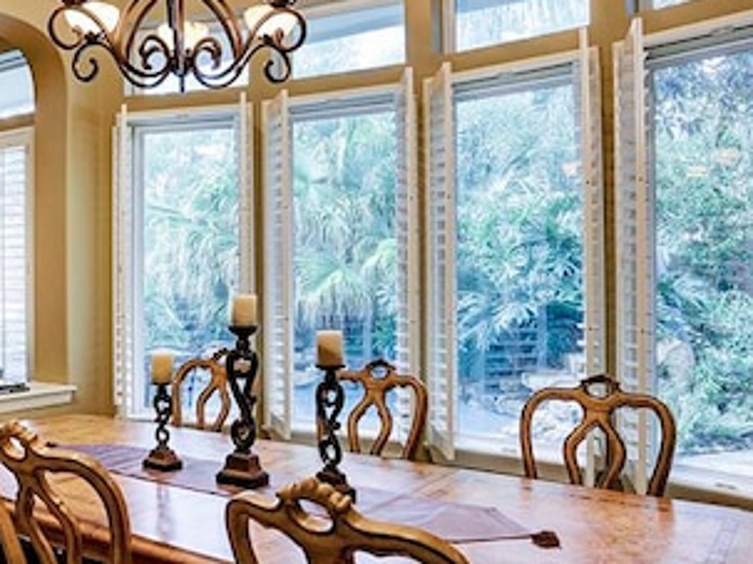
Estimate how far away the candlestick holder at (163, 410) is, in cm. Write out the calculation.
Endpoints: (162, 383), (162, 474)
Actual span: about 32.3 cm
Apparent span = 474 - 383 = 91 px
Focal length: about 800 px
Distance from the camera = focal length * actual span / apparent span = 800 * 32.3 / 91 = 284.0 cm
